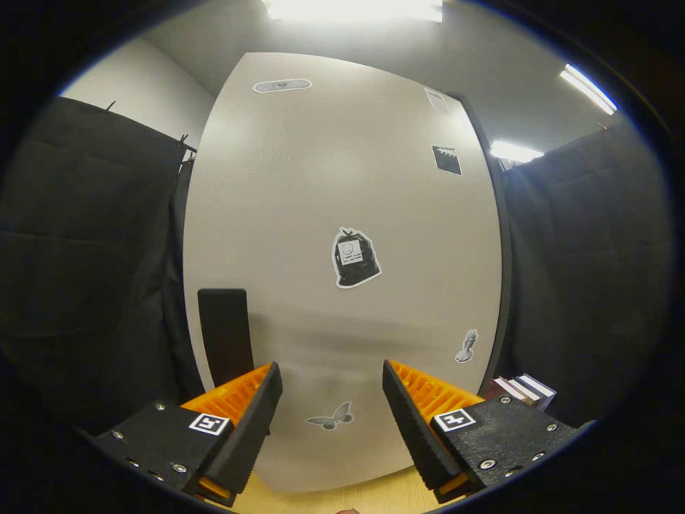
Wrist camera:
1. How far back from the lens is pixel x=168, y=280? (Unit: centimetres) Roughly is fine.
Maybe 83 centimetres.
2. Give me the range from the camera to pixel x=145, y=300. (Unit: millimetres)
Close to 710 millimetres.
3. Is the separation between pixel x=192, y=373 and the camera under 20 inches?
No
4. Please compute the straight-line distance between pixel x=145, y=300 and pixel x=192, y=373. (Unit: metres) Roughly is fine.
About 0.42 metres apart.
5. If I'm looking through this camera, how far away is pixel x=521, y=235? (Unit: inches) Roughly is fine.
Depth: 35 inches.
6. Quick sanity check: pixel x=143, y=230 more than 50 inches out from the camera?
No
